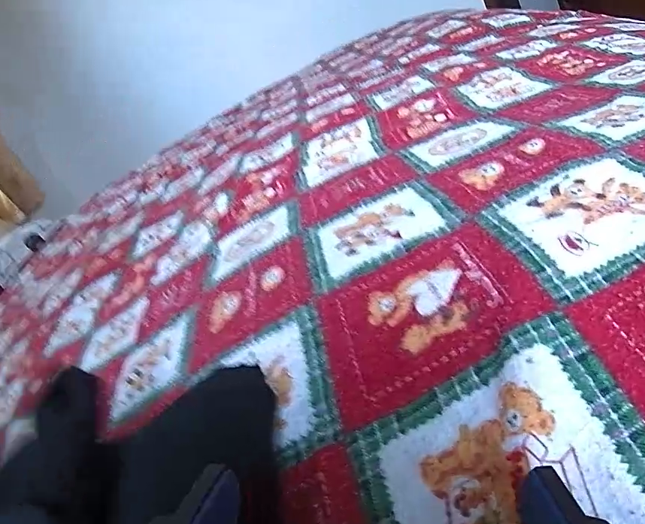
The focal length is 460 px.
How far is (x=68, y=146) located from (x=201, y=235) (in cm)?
219.9

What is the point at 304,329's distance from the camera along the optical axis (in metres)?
0.246

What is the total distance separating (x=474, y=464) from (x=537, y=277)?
8.3cm

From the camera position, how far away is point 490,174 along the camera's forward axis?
27.1 cm

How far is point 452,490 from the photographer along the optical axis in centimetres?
13.0

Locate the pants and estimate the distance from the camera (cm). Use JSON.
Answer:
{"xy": [202, 419], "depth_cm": 19.0}

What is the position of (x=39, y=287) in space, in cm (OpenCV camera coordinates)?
(-56.3, 2.4, 79.4)

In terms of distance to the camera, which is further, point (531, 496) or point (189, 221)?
point (189, 221)

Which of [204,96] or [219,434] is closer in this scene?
[219,434]

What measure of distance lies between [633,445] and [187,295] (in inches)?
13.46

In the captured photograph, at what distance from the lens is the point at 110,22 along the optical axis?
1935 millimetres

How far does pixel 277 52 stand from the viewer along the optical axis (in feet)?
7.027

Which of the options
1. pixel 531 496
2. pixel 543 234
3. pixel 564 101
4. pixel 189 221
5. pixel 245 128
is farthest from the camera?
pixel 245 128

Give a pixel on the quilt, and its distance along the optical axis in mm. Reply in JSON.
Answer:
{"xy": [597, 280], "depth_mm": 153}

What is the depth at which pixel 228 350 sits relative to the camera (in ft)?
0.893

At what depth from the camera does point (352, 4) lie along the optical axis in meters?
2.064

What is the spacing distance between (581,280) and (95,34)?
8.186 ft

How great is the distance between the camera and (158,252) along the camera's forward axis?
0.526 metres

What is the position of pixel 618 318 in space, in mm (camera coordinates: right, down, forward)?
(101, 16, 135)
